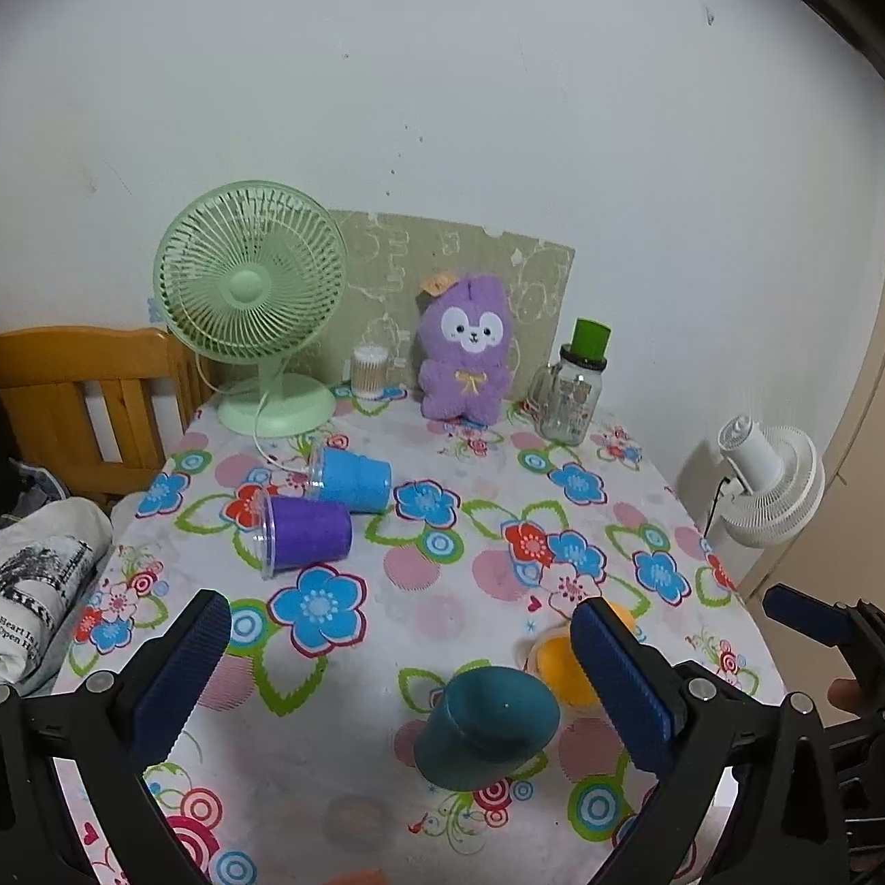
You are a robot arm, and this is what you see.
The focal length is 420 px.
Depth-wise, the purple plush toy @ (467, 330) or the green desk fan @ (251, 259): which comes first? green desk fan
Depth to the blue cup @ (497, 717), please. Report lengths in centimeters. 17.5
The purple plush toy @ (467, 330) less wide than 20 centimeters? Yes
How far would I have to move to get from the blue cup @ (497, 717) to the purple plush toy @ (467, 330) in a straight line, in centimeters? 50.8
